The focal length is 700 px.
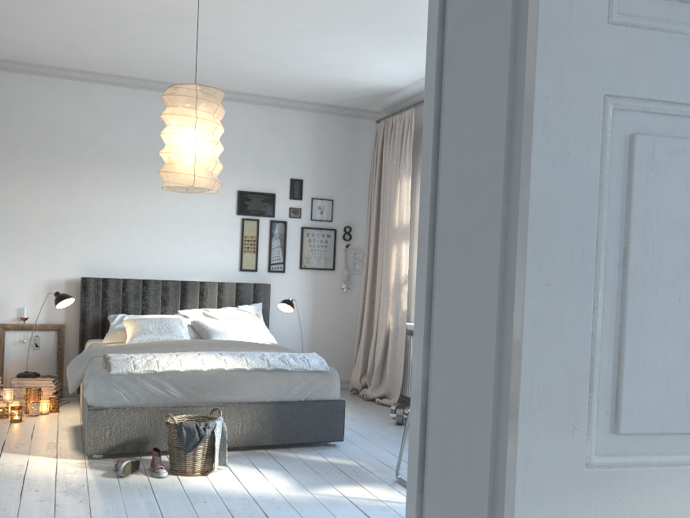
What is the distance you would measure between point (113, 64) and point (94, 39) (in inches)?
24.5

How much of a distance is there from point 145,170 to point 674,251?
5.77 metres

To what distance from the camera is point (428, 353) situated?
1419mm

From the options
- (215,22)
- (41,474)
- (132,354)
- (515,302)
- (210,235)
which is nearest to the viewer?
(515,302)

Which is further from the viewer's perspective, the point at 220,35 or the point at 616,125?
the point at 220,35

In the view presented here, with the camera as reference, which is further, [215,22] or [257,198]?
[257,198]

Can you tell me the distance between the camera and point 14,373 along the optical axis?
5956mm

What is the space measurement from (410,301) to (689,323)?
5332 mm

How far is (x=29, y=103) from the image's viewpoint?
602 centimetres

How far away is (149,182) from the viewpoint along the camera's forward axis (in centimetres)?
638

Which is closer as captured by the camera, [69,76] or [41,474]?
[41,474]

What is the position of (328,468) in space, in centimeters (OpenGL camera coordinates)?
(-10, -126, -417)

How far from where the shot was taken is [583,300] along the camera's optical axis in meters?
1.12

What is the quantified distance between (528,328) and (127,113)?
5.84 meters

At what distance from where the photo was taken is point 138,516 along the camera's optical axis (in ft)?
10.7

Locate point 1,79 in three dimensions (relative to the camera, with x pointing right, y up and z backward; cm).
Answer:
(-287, 150, -594)

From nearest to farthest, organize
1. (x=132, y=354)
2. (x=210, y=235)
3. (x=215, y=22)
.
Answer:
(x=132, y=354), (x=215, y=22), (x=210, y=235)

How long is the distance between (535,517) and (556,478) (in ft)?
0.23

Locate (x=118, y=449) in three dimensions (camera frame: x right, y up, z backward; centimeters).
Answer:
(-136, -115, -417)

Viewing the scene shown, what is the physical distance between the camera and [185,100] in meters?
3.62

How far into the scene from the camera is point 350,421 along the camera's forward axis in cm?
555

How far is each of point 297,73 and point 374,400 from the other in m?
3.00

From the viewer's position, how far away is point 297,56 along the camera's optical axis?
5.42 meters
